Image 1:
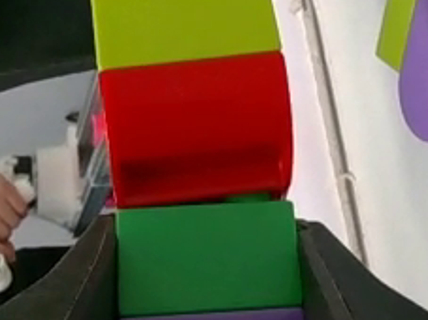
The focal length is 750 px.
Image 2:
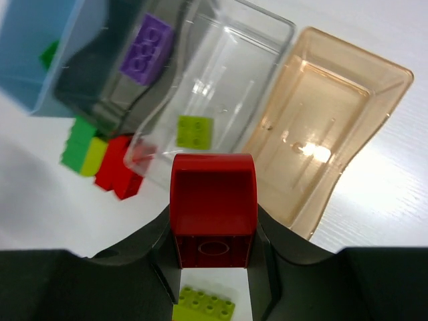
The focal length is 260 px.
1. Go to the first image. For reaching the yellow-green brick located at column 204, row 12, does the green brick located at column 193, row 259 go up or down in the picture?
Up.
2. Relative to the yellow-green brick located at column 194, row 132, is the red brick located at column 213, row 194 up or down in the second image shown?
Down.
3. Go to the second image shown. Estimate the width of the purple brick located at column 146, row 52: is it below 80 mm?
Yes.
